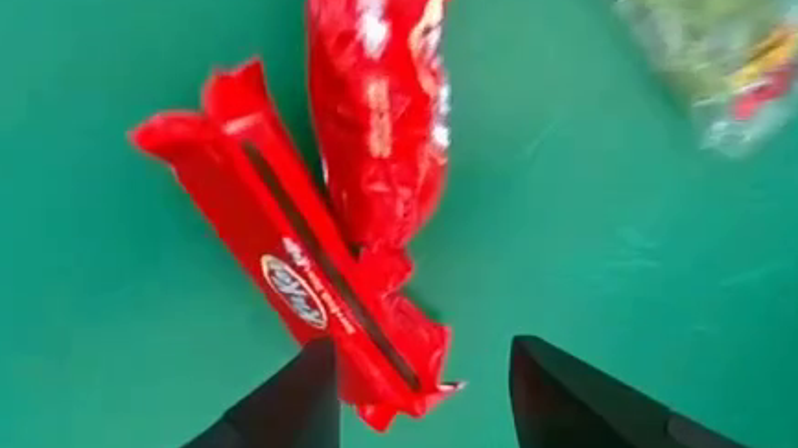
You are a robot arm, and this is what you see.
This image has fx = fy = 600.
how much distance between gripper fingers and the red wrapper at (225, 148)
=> Distance is 5.8cm.
